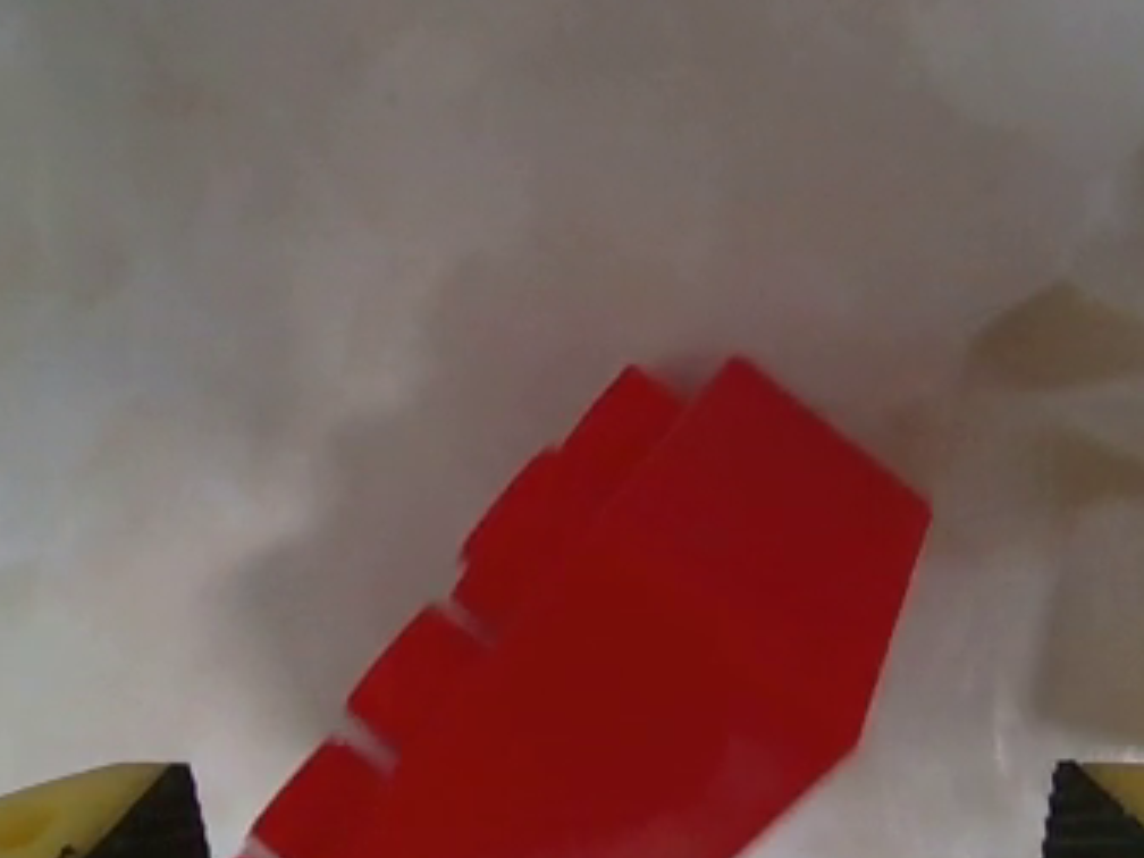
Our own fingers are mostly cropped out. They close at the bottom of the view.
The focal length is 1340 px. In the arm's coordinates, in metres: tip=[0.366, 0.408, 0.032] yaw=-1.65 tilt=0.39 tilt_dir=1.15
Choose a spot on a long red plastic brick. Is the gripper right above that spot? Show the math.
Long red plastic brick: pixel (587, 856)
Where the gripper would land: (629, 830)
Offset right in the image ≈ 0.001 m
Offset up in the image ≈ 0.007 m
Image right, in the arm's axes = (cos(yaw), sin(yaw)) = (cos(-1.65), sin(-1.65)) = (-0.079, -0.997)
Image up, in the arm's axes = (-sin(yaw), cos(yaw)) = (0.997, -0.079)
Move = offset right × image right + offset up × image up = 0.001 × (-0.079, -0.997) + 0.007 × (0.997, -0.079) = (0.007, -0.002) m
Goal = tip + move = (0.366, 0.408) + (0.007, -0.002) = (0.373, 0.406) m
Distance to move = √(0.007² + (-0.002)²) = 0.007 m
Lined up (within 0.02 m)? 0.007 < 0.02, so yes
